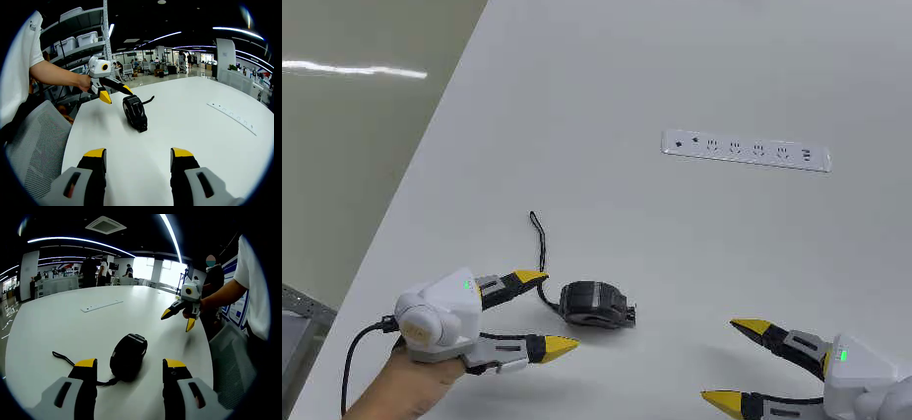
Find out if the tape measure located at (128, 356) is farther than 9 cm from the camera
Reply YES or NO.
Answer:
YES
What is the distance between the camera and the spot at pixel (146, 304)? Answer in cm. Answer in a sentence.
Answer:
The estimated depth of the spot at pixel (146, 304) from the camera is 64.4 cm.
what's the real distance the spot at pixel (146, 304) to the tape measure located at (128, 356)
Answer in cm. Answer in a sentence.
Answer:
The straight-line distance between the spot at pixel (146, 304) and the tape measure located at (128, 356) is 54.3 cm.
closest to cam between the spot at pixel (108, 298) and the spot at pixel (151, 290)? Answer in a sentence.
Answer:
Out of the spot at pixel (108, 298) and the spot at pixel (151, 290), closest to the camera is the spot at pixel (108, 298).
Check which of the spot at pixel (105, 311) and the spot at pixel (84, 339) is farther from the camera. Answer in a sentence.
Answer:
Of the pair the spot at pixel (105, 311) and the spot at pixel (84, 339), the one farther out is the spot at pixel (105, 311).
depth of the spot at pixel (179, 337)
Answer in cm. Answer in a sentence.
Answer:
Measured from the camera, the spot at pixel (179, 337) is 32.9 cm away.
How far away from the viewer does the spot at pixel (93, 311) sit? Answer in cm. Answer in a sentence.
Answer:
In this image, the depth of the spot at pixel (93, 311) is roughly 40.4 cm.
Roughly how far is the spot at pixel (151, 290) from the spot at pixel (105, 311) in the actual scene? Answer in cm. Answer in a sentence.
Answer:
The spot at pixel (151, 290) and the spot at pixel (105, 311) are 120.5 cm apart.
